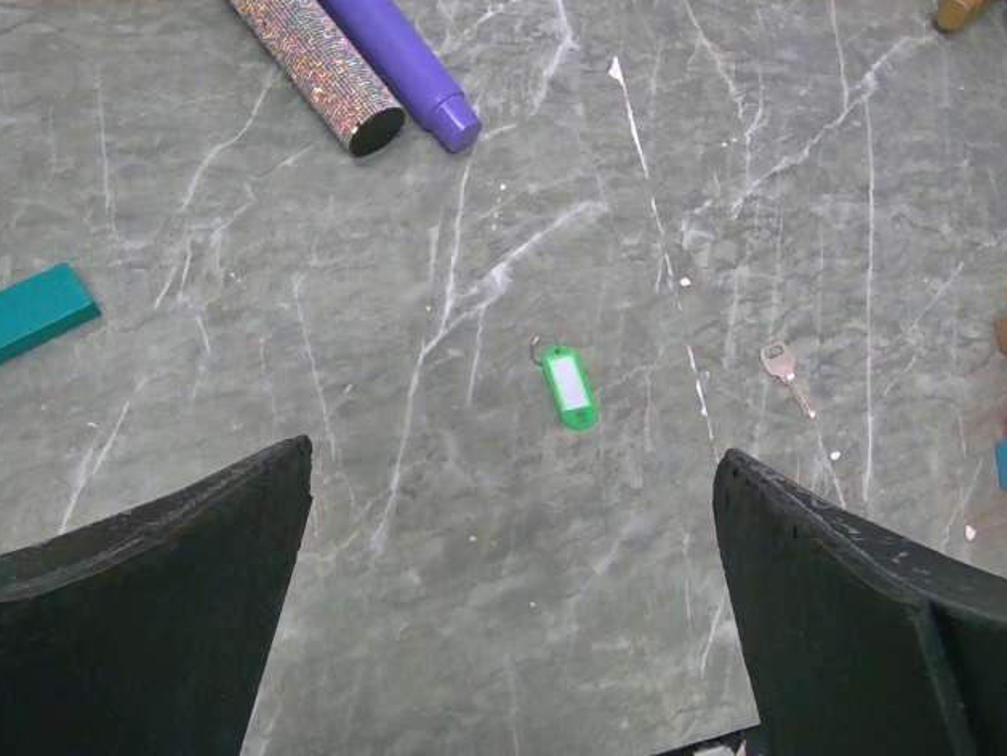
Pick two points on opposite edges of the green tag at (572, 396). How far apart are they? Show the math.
Actual size ≈ 5.0 cm
Endpoints: (554, 346), (585, 429)
Apparent size = √((585 - 554)² + (429 - 346)²) = 89 px
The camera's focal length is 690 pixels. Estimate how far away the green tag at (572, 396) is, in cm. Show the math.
Depth = focal length × actual size / apparent size = 690 × 5.0 / 89 = 38.8 cm
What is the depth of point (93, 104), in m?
0.362
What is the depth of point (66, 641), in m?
0.073
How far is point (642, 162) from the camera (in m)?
0.460
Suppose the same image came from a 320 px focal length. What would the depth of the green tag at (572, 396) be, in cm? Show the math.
Depth = focal length × actual size / apparent size = 320 × 5.0 / 89 = 18.0 cm
